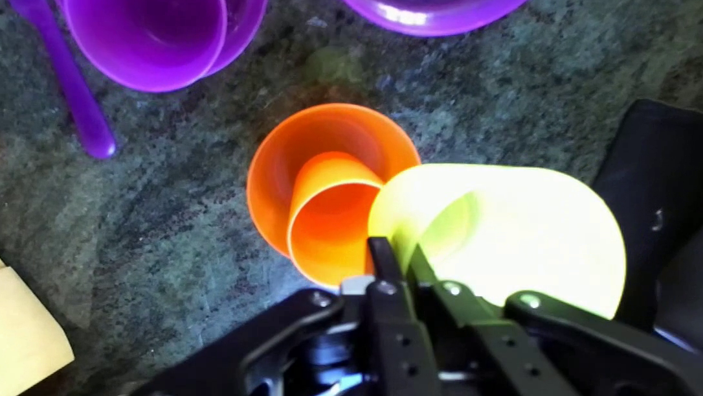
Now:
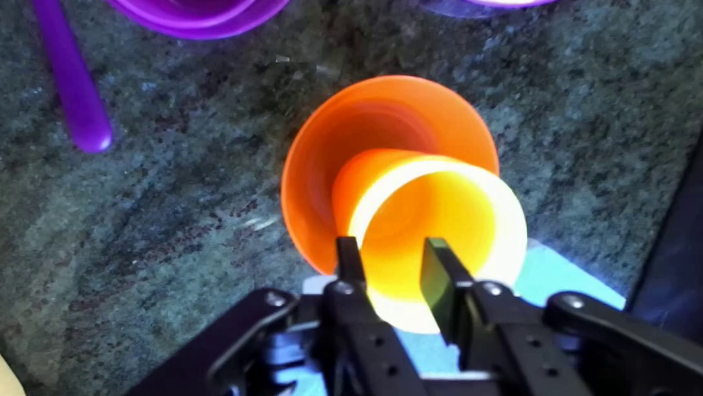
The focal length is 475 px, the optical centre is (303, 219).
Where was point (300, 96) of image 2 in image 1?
[266, 108]
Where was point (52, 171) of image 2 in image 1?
[71, 171]
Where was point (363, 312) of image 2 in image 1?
on the gripper
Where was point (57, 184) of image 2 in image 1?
[76, 181]
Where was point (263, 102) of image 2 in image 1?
[236, 114]
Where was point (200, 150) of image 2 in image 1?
[186, 152]
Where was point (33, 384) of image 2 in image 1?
[71, 328]
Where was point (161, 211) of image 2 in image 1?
[159, 200]
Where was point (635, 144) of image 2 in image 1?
[558, 139]
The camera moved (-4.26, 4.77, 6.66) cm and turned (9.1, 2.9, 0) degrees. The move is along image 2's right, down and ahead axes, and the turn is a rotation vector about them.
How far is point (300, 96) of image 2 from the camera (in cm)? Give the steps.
Match in image 1: (266, 108)
Lens distortion: small
With the camera's turn undone = (266, 108) rotated by (-9.1, -2.9, 0) degrees = (243, 185)
Disparity in y = 185 - 96 = 89 px
Pixels from centre = 185 - 219 = -34 px
Depth = (focal length · move down - pixels from centre · move ahead) / disparity = (475 · 4.77 - (-34) · 6.66) / 89 = (2265.75 - (-226.44)) / 89 = 2492.19 / 89 = 28.0 cm
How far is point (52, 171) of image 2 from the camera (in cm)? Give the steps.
Match in image 1: (71, 171)
Lens distortion: small
With the camera's turn undone = (71, 171) rotated by (-9.1, -2.9, 0) degrees = (41, 246)
Disparity in y = 246 - 171 = 75 px
Pixels from centre = 246 - 219 = 27 px
Depth = (focal length · move down - pixels from centre · move ahead) / disparity = (475 · 4.77 - 27 · 6.66) / 75 = (2265.75 - 179.82) / 75 = 2085.93 / 75 = 27.8 cm
